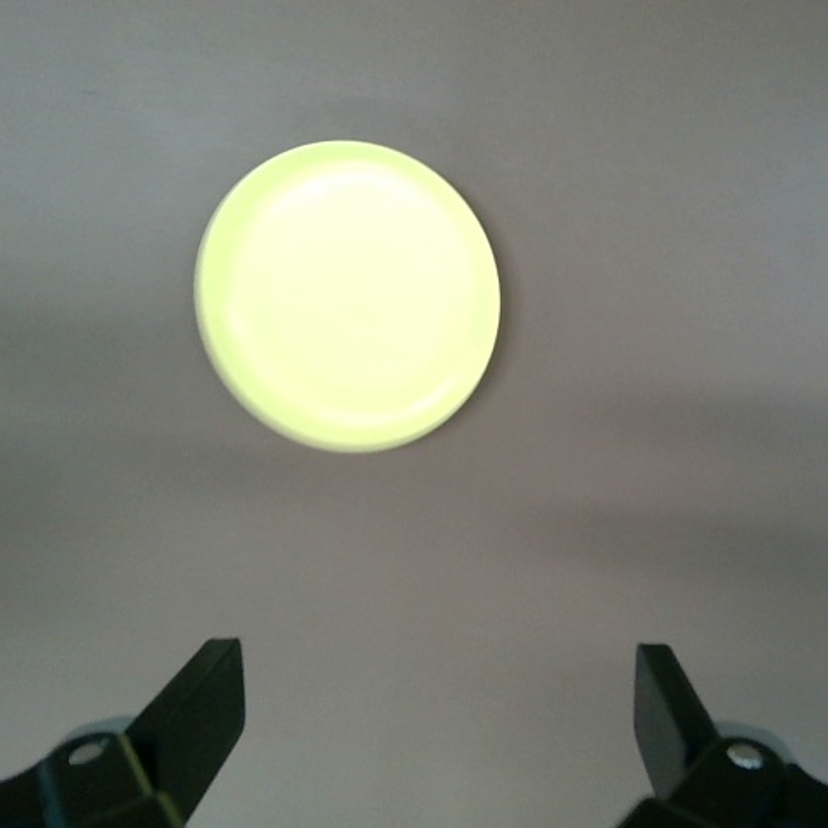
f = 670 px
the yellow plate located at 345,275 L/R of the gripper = left
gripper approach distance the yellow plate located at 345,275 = 27 centimeters
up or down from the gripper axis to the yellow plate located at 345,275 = up
